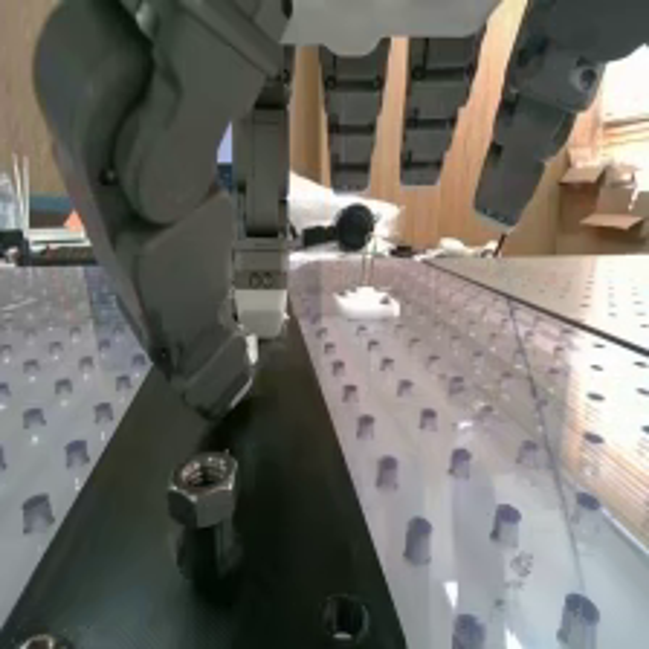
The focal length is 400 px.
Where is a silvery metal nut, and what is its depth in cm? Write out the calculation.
Location: (201, 491)
Opposite edges: (169, 491), (236, 491)
Size in pixels = 236 - 169 = 67 px
Physical size ≈ 1.3 cm
Distance = focal length · physical size / size in pixels = 400 · 1.3 / 67 = 7.8 cm
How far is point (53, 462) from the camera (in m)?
0.125
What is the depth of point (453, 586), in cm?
8.6
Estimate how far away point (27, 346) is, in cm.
21.6
